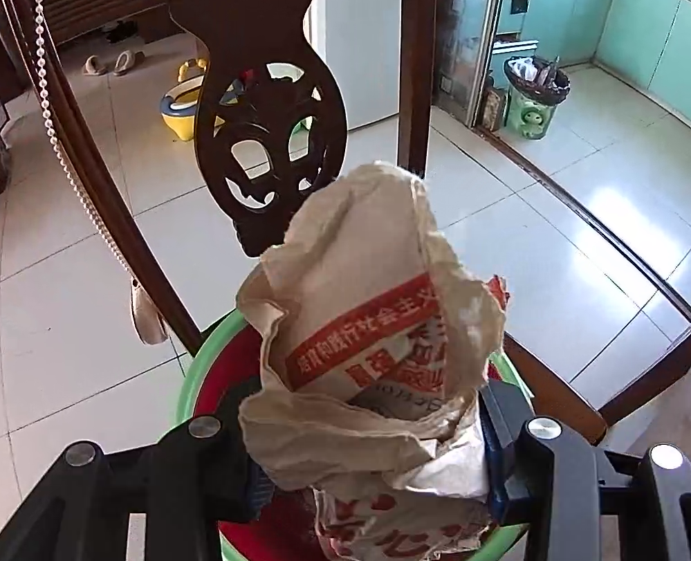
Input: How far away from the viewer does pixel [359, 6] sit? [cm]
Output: 116.7 cm
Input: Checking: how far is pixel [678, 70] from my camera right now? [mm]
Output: 1633 mm
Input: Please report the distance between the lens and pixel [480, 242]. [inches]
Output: 48.8 in
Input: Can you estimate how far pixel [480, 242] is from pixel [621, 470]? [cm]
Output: 123.1 cm
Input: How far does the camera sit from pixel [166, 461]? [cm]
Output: 7.0 cm
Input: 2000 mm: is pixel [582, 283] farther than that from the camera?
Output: no
